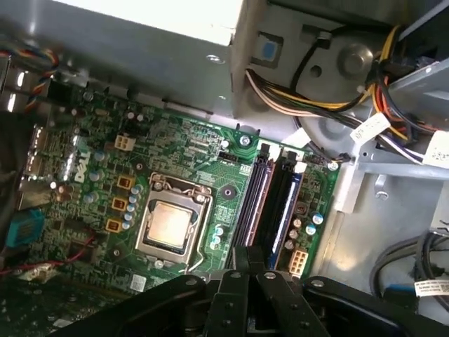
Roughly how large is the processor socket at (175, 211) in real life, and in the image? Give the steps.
Physical span ≈ 6.7 cm
Edges: (163, 260), (183, 180)
Span in pixels = √((183 - 163)² + (260 - 180)²) = 82 px
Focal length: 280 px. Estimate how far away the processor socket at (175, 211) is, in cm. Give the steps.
Depth = focal length · physical span / span in pixels = 280 · 6.7 / 82 = 22.9 cm
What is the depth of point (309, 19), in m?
0.22
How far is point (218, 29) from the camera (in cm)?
7.8
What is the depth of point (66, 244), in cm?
23.2
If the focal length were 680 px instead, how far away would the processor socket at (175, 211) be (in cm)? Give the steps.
Depth = focal length · physical span / span in pixels = 680 · 6.7 / 82 = 55.6 cm
